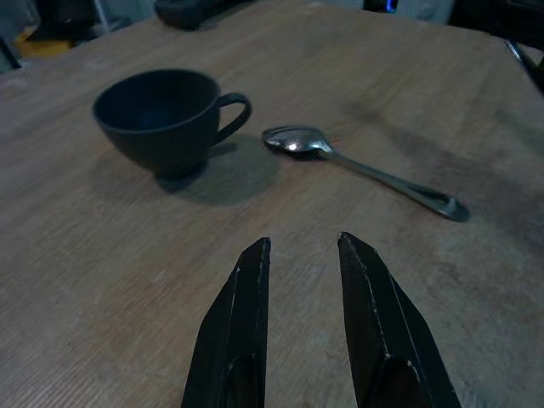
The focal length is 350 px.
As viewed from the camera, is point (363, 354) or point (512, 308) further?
point (512, 308)

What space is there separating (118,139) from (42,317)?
126 mm

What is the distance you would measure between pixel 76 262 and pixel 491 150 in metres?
0.35

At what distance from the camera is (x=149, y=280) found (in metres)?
0.23

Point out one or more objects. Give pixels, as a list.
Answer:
- cup [166,119]

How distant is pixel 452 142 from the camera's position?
32.1 centimetres

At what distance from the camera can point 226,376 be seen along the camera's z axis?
2.38 inches

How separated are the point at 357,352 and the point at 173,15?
0.55 metres

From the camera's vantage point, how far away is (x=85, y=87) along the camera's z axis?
426 mm

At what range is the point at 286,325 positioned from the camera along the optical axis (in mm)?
199

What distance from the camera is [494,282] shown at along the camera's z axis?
0.21 metres

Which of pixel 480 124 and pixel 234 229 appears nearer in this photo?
pixel 234 229

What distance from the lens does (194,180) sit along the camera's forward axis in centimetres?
29.6

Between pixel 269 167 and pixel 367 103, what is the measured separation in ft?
0.49

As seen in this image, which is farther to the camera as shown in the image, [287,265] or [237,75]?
[237,75]

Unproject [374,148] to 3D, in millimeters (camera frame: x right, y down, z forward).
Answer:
(93, -47, 320)

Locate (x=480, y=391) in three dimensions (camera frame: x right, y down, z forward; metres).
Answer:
(0.104, 0.097, 0.171)

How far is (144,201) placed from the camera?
0.28 metres
